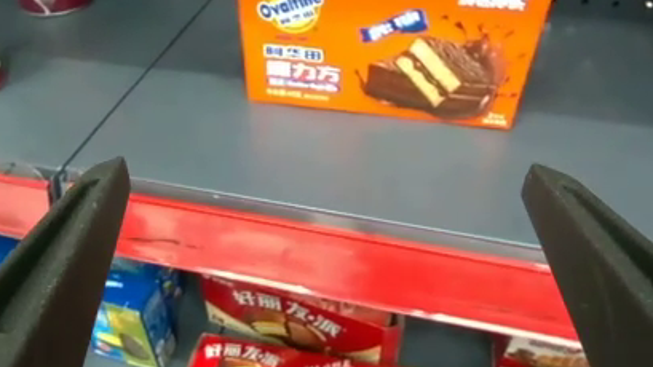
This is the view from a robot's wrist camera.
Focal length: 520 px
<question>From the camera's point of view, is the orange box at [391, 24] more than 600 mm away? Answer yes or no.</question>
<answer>No</answer>
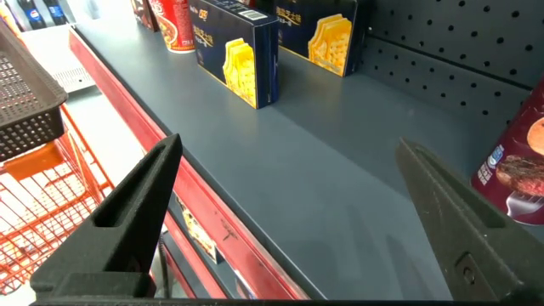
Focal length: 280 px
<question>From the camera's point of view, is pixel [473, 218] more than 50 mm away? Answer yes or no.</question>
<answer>Yes</answer>
